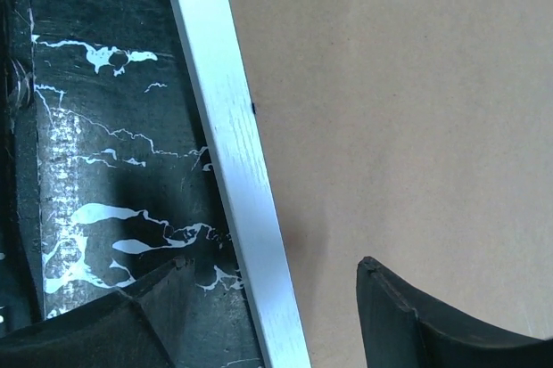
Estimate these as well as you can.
* **the white frame bar seen at [235, 159] approach-axis distance ahead of gripper:** 3.2 centimetres
* **the white frame bar seen at [235, 159] horizontal offset from tool tip:** Left 1.4 centimetres
